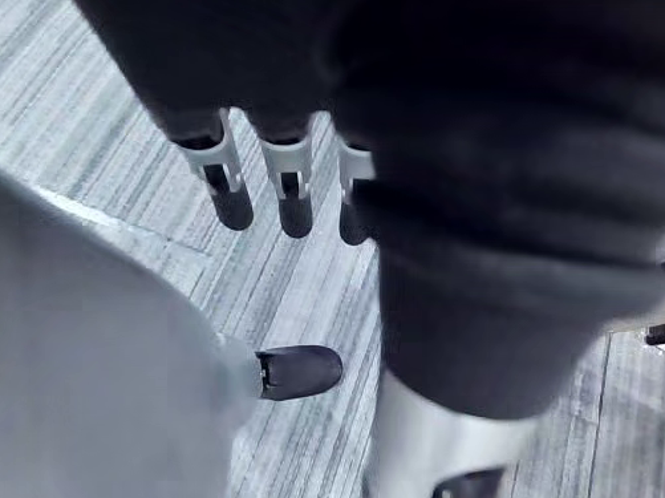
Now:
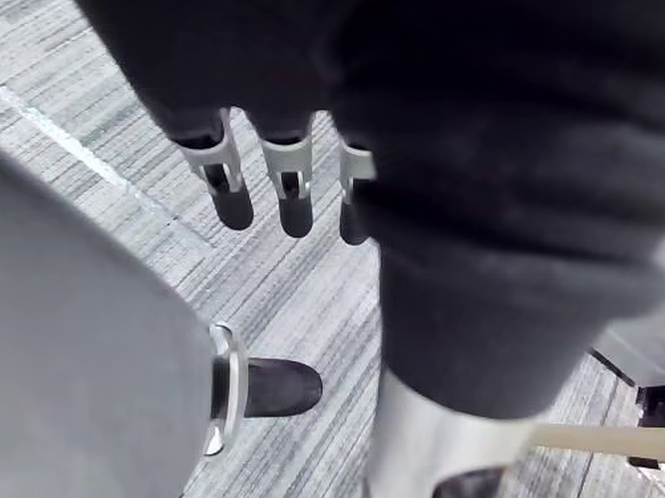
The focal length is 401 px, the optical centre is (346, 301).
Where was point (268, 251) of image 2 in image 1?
[259, 245]
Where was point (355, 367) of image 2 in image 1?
[364, 326]
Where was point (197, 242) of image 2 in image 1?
[193, 255]
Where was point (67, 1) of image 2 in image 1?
[14, 73]
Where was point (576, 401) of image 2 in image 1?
hidden
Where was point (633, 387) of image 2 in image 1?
hidden
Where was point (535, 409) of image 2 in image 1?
on the gripper
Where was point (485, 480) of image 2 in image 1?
on the gripper
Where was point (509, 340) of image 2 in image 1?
on the gripper
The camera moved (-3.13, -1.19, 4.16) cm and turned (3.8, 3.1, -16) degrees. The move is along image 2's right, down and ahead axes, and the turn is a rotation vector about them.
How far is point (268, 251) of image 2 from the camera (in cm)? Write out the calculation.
Match in image 1: (259, 245)
Lens distortion: small
Without the rotation = (259, 245) rotated by (-3.8, -3.1, 16) degrees = (252, 246)
Disparity in x = 252 − 268 = -16 px
Pixels from centre = 252 − 346 = -94 px
Depth = (focal length × move right − pixels from centre × move ahead) / disparity = (401 × (-3.13) − (-94) × 4.16) / (-16) = (-1255.13 − (-391.04)) / (-16) = -864.09 / (-16) = 54.0 cm
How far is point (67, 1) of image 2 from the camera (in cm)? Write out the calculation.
Match in image 1: (14, 73)
Lens distortion: small
Without the rotation = (14, 73) rotated by (-3.8, -3.1, 16) degrees = (65, 14)
Disparity in y = 14 − 1 = 13 px
Pixels from centre = 14 − 301 = -287 px
Depth = (focal length × move down − pixels from centre × move ahead) / disparity = (401 × (-1.19) − (-287) × 4.16) / 13 = (-477.19 − (-1193.92)) / 13 = 716.73 / 13 = 55.1 cm
